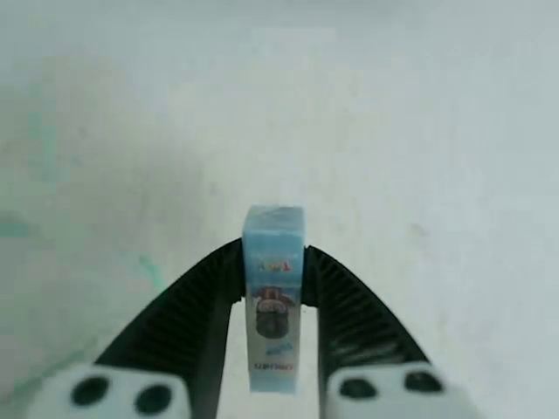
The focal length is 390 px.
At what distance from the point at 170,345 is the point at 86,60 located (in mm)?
237

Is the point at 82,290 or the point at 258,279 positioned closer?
the point at 258,279

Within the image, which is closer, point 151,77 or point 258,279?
point 258,279

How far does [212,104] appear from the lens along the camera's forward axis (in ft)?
0.825

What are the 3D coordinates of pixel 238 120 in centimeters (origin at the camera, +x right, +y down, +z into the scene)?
(-3.1, -5.7, 25.0)

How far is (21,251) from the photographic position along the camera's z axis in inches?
8.80

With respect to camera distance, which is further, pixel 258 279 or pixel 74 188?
pixel 74 188

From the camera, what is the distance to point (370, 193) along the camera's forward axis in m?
0.242

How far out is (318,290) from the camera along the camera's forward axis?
11.3cm

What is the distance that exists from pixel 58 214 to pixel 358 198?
17.7cm

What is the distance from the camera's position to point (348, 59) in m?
0.265

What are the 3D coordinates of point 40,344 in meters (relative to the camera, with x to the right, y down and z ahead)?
(-0.134, 0.073, 0.213)

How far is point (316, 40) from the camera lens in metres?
0.267

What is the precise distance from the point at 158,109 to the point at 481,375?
0.247 meters

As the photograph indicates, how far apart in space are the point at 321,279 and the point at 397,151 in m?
0.158

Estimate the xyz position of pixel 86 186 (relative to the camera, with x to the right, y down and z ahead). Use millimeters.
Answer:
(-119, -14, 234)

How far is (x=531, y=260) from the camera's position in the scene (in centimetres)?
23.7

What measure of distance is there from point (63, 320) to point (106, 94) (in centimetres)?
13.8

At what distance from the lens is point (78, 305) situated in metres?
0.218

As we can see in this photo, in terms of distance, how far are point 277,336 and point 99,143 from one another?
17.6 centimetres

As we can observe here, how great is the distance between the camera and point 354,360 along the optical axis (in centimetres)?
8.6
